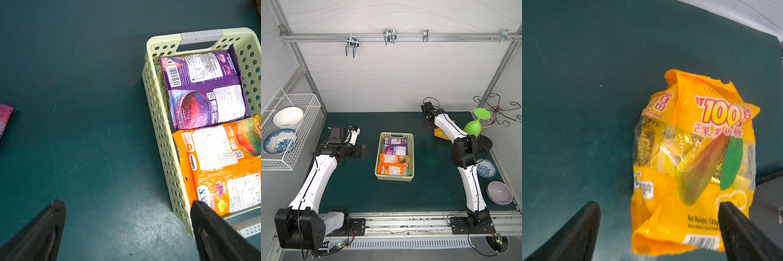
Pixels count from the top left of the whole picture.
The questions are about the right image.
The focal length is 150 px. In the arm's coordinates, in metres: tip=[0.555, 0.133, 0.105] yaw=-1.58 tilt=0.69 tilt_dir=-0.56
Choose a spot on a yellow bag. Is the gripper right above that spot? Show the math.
Yellow bag: pixel (692, 158)
Going straight down, the gripper lands at: (645, 198)
Gap right in the image ≈ 0.043 m
Gap up in the image ≈ 0.028 m
Image right, in the arm's axes = (cos(yaw), sin(yaw)) = (cos(-1.58), sin(-1.58)) = (-0.009, -1.000)
Image up, in the arm's axes = (-sin(yaw), cos(yaw)) = (1.000, -0.009)
Move = gap right * image right + gap up * image up = 0.043 * (-0.009, -1.000) + 0.028 * (1.000, -0.009) = (0.028, -0.043) m
Target = tip + move = (0.555, 0.133) + (0.028, -0.043) = (0.583, 0.090) m
Distance to move = sqrt(0.028^2 + (-0.043)^2) = 0.051 m
Lined up (within 0.02 m)? 0.051 >= 0.02, so no
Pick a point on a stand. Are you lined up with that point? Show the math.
Stand: pixel (782, 192)
Going straight down, the gripper lands at: (645, 198)
Gap right in the image ≈ 0.265 m
Gap up in the image ≈ -0.035 m (measured parallel to the ground, though from here the point appears above the landing spot)
Image right, in the arm's axes = (cos(yaw), sin(yaw)) = (cos(-1.58), sin(-1.58)) = (-0.009, -1.000)
Image up, in the arm's axes = (-sin(yaw), cos(yaw)) = (1.000, -0.009)
Move = gap right * image right + gap up * image up = 0.265 * (-0.009, -1.000) + (-0.035) * (1.000, -0.009) = (-0.037, -0.265) m
Target = tip + move = (0.555, 0.133) + (-0.037, -0.265) = (0.518, -0.132) m
Distance to move = sqrt((-0.037)^2 + (-0.265)^2) = 0.268 m
Lined up (within 0.02 m)? 0.268 >= 0.02, so no
